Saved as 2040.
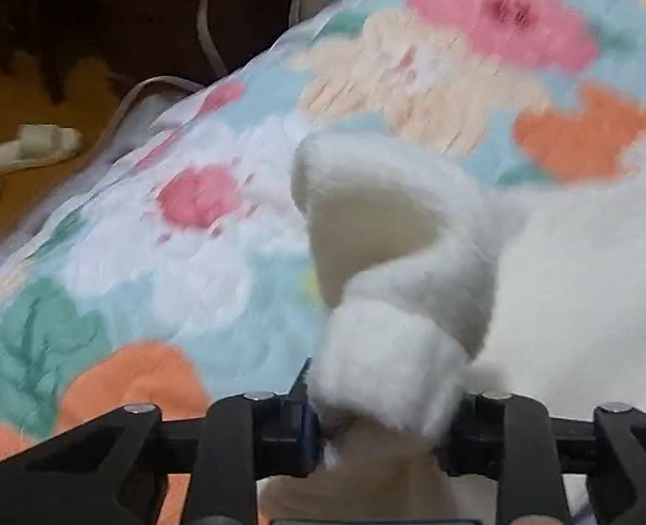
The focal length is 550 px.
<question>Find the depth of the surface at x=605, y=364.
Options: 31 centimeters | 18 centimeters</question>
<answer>18 centimeters</answer>
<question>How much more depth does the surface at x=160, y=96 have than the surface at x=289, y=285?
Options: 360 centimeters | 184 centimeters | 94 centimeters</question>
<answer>94 centimeters</answer>
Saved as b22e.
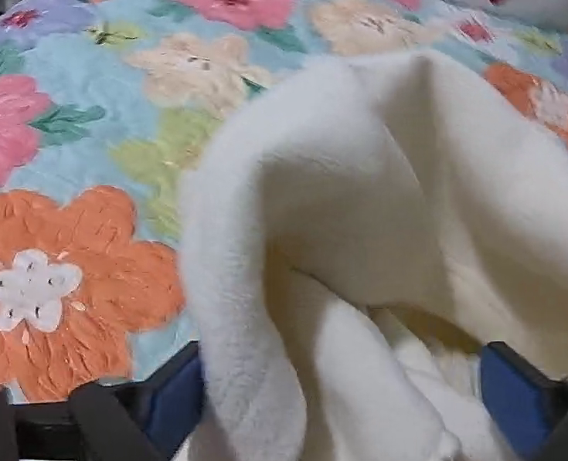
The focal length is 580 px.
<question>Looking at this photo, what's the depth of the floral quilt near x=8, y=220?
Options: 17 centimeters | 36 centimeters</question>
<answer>36 centimeters</answer>
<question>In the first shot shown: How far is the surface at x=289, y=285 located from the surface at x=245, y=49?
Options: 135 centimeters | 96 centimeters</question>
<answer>96 centimeters</answer>
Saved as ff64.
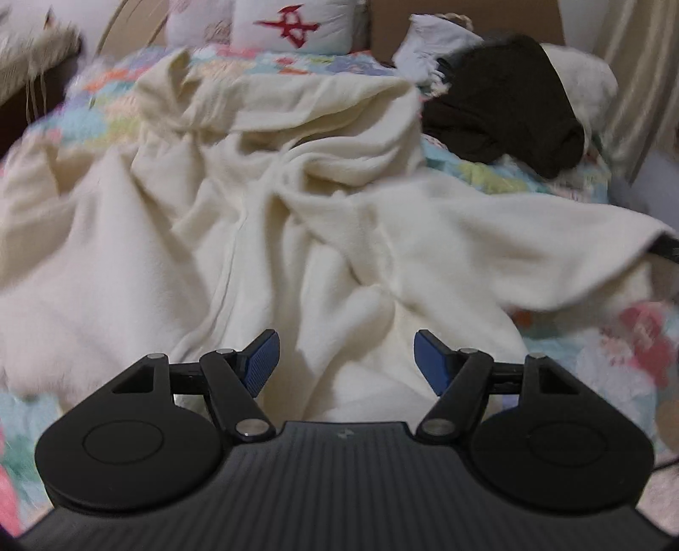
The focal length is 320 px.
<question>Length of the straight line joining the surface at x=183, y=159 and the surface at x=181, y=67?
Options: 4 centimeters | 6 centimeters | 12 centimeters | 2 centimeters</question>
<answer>12 centimeters</answer>
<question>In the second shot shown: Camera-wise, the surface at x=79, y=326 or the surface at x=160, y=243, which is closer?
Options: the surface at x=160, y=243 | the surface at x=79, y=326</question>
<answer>the surface at x=79, y=326</answer>
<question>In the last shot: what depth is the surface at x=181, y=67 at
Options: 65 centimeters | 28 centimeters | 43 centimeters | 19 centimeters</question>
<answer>28 centimeters</answer>
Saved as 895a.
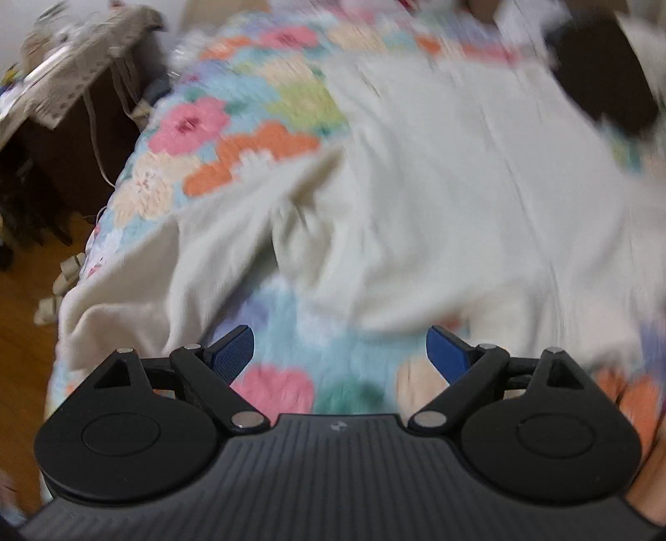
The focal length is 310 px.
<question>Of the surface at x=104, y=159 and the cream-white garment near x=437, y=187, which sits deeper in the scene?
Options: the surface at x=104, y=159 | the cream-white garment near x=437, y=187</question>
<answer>the surface at x=104, y=159</answer>
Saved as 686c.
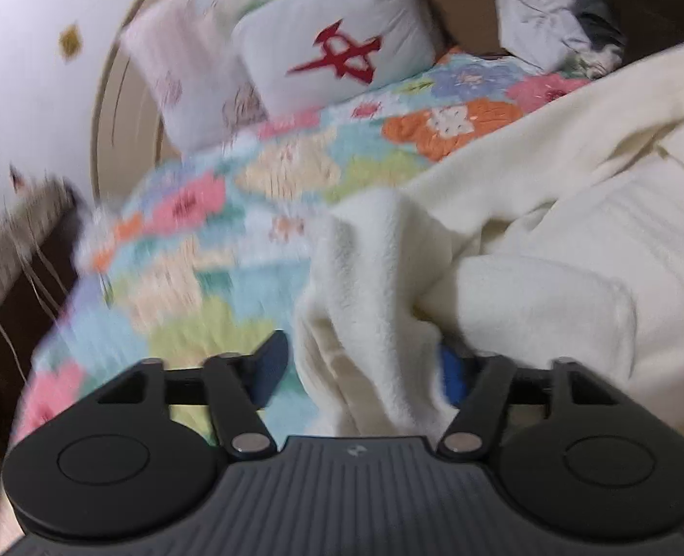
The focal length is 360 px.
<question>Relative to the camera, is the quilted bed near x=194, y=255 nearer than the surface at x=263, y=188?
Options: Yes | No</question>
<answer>Yes</answer>
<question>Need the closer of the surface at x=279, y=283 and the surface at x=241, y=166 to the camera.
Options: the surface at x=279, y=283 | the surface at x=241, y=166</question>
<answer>the surface at x=279, y=283</answer>
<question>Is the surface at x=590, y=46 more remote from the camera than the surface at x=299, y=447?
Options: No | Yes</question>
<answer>Yes</answer>
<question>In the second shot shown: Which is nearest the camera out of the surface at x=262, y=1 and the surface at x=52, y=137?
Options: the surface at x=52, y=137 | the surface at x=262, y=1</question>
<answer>the surface at x=52, y=137</answer>
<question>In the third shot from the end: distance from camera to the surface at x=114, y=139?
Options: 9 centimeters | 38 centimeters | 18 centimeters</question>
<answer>38 centimeters</answer>
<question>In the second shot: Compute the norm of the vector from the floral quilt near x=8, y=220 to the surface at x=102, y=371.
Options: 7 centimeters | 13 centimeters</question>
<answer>13 centimeters</answer>
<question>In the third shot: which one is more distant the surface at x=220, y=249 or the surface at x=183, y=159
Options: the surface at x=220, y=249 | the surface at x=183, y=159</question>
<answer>the surface at x=183, y=159</answer>
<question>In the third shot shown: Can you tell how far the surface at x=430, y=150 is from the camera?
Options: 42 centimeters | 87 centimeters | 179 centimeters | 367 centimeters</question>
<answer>42 centimeters</answer>
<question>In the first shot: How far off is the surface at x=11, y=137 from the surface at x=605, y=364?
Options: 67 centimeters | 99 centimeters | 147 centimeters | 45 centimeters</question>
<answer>147 centimeters</answer>
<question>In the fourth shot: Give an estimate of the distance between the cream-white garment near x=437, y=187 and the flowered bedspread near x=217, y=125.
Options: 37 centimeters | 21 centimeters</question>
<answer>37 centimeters</answer>
